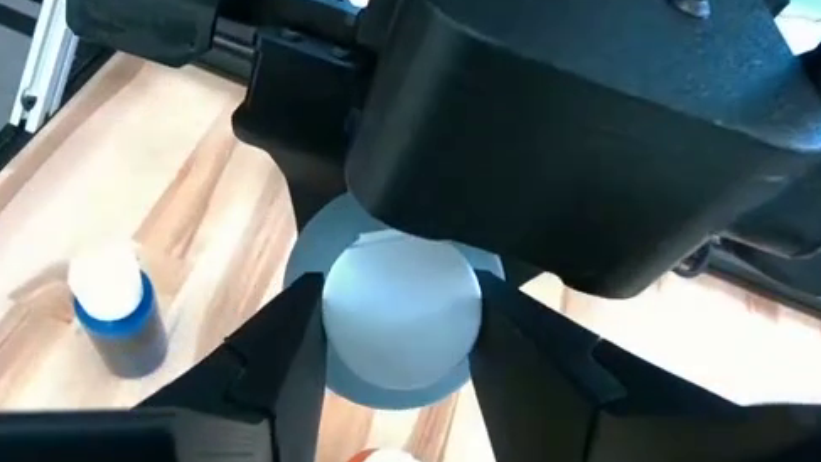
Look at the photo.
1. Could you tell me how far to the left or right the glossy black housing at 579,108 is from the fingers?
right 0.5 inches
